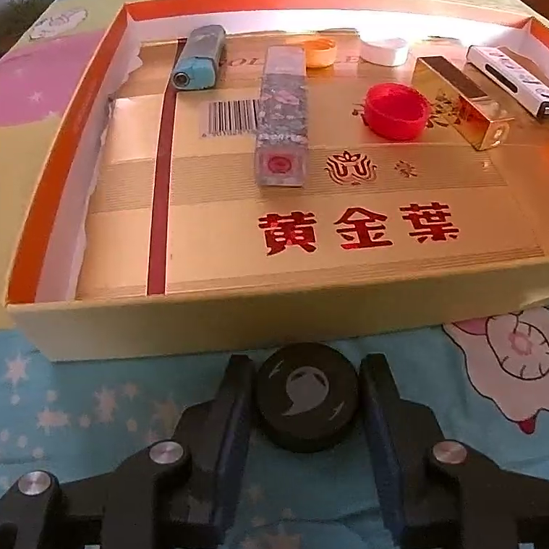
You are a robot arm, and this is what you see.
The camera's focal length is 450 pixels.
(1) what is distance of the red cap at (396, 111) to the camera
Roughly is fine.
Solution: 20 cm.
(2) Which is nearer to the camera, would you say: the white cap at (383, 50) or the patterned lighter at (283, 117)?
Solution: The patterned lighter.
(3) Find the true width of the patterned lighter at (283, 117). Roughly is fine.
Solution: 2 cm.
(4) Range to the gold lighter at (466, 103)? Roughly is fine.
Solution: 19 cm.
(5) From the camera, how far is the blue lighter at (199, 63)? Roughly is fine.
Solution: 20 cm.
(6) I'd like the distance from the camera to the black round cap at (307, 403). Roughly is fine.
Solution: 11 cm.
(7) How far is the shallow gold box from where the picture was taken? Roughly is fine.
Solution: 12 cm.
